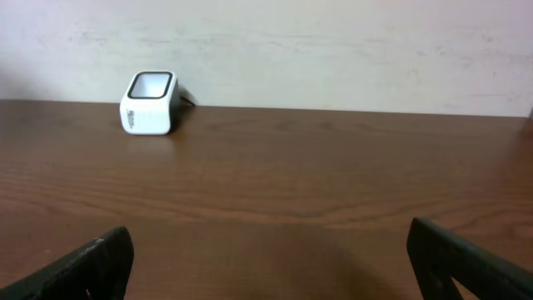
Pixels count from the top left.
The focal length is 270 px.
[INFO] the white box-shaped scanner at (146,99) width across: 8.8 centimeters
